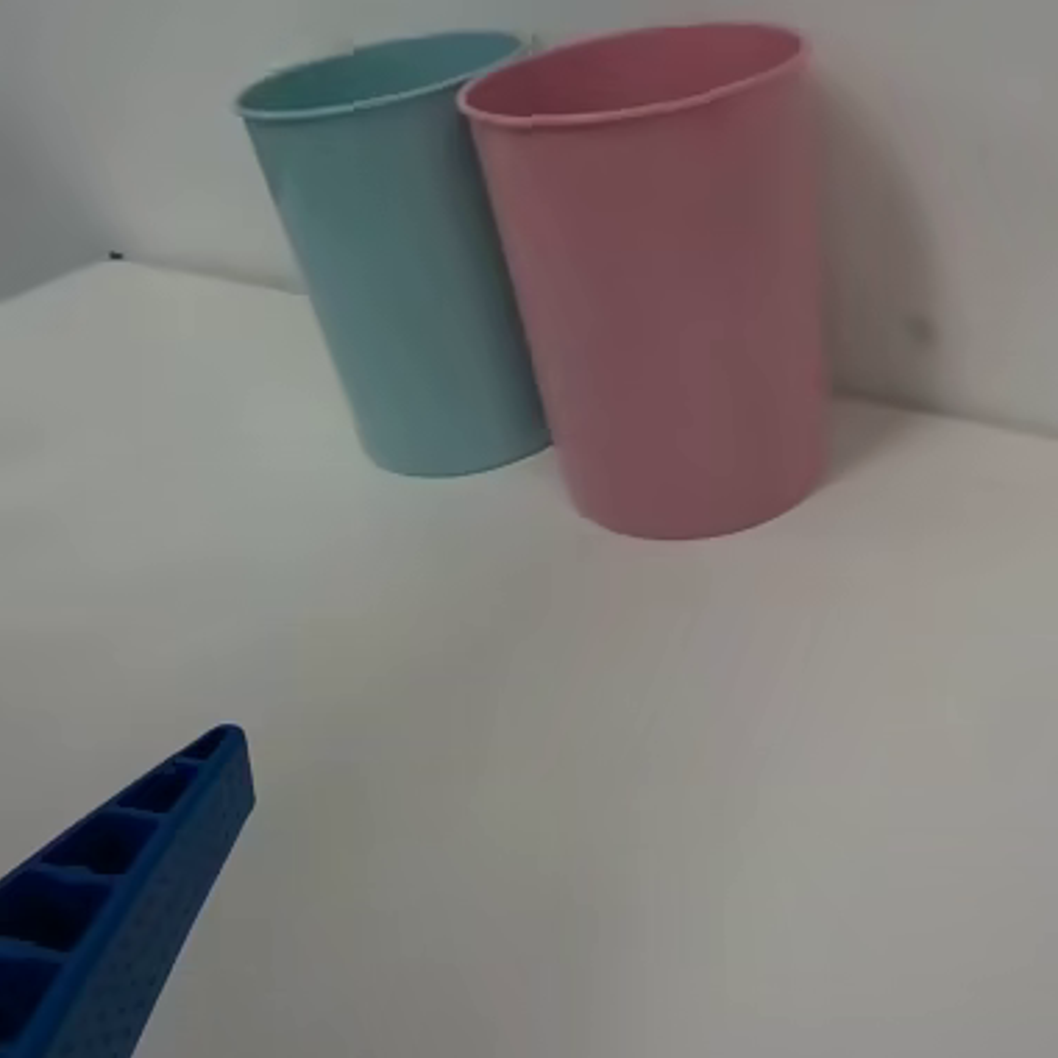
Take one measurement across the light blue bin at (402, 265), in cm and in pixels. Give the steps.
Real size ≈ 26.0 cm
Opposite edges: (381, 47), (402, 475)
Size in pixels = √((402 − 381)² + (475 − 47)²) = 429 px
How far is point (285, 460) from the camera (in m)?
0.691
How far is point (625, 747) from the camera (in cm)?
44.5
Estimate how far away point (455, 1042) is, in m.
0.348
